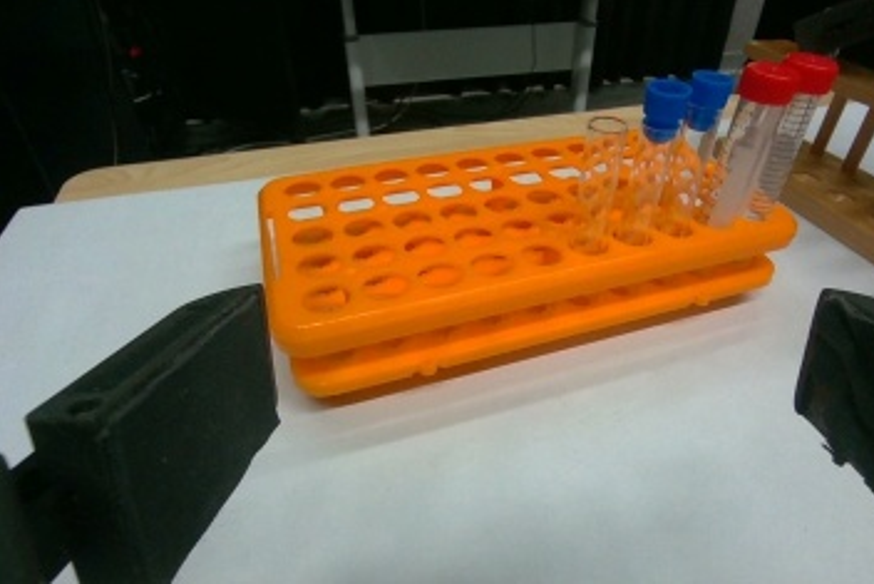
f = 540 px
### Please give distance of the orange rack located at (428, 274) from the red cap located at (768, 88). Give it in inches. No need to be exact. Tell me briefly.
About 6 inches apart.

